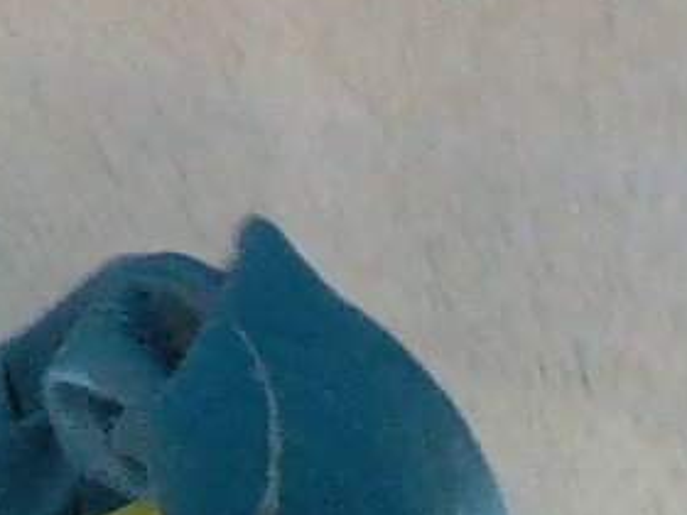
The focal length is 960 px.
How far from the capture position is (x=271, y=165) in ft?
1.38

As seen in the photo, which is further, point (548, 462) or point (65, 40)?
point (65, 40)

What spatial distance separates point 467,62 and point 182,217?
0.461 feet

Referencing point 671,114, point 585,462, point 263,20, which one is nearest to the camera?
point 585,462

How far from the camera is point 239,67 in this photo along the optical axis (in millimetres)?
440

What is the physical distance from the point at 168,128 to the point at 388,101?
0.333 ft

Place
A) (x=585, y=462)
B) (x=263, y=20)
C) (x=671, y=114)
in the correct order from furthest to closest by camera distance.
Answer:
(x=263, y=20), (x=671, y=114), (x=585, y=462)

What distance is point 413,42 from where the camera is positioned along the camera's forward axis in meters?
0.43

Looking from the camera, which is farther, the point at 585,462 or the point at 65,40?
the point at 65,40

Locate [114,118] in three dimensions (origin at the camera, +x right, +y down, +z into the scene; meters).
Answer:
(-0.108, -0.065, 0.442)

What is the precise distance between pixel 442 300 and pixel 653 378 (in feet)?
0.26

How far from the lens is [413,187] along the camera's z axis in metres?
0.41

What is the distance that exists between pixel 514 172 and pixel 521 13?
76 millimetres

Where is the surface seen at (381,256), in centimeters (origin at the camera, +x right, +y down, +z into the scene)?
(1.5, -0.1, 39.8)

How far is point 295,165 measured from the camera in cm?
41.8

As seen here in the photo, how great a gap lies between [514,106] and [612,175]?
0.160ft

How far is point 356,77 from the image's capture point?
1.404ft

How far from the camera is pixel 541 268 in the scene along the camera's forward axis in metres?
0.39

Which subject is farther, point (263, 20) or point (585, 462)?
point (263, 20)

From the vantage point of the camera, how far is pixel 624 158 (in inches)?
15.58

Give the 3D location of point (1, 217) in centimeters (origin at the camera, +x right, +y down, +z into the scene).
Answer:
(-16.0, -1.9, 43.4)

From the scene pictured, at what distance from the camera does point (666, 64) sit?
40.6 cm

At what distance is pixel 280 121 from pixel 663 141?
0.514 ft
